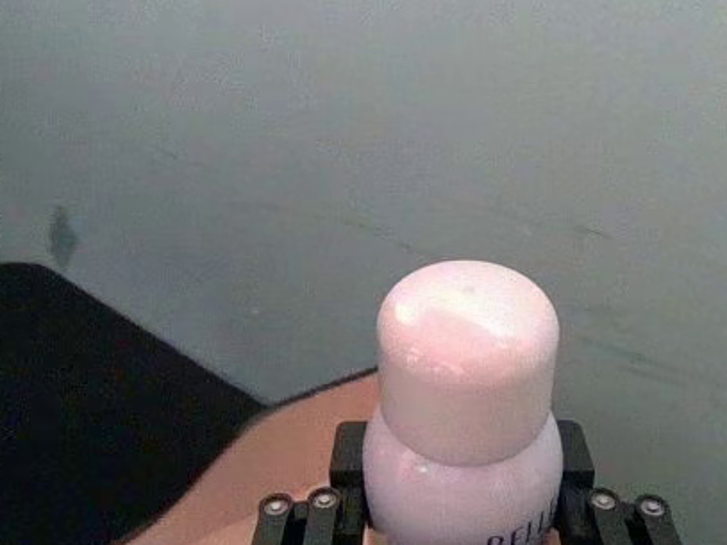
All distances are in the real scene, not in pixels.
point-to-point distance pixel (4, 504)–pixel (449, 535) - 17 in
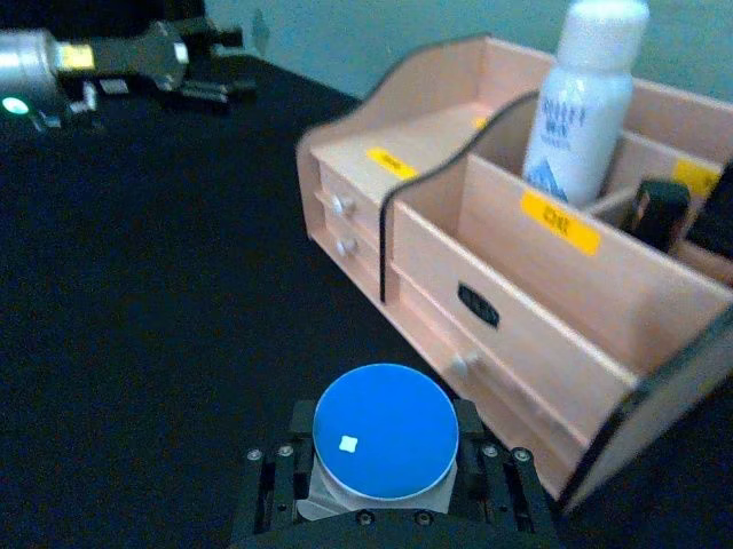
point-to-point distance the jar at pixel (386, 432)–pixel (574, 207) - 6 in
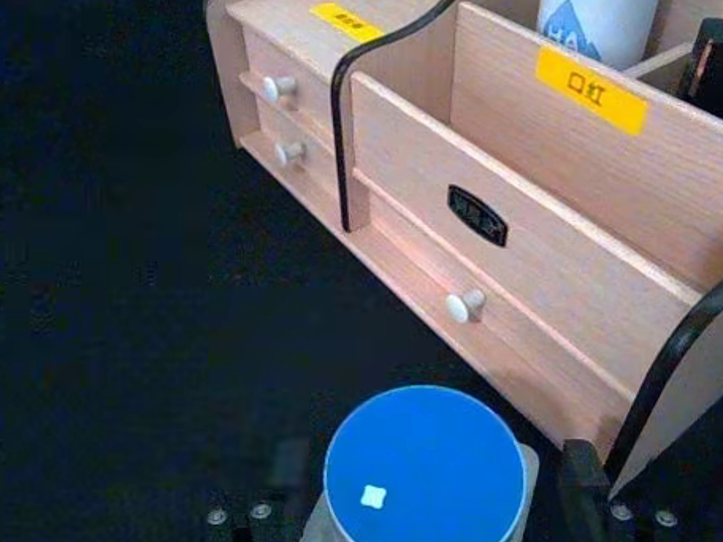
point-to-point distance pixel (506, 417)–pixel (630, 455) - 2 in
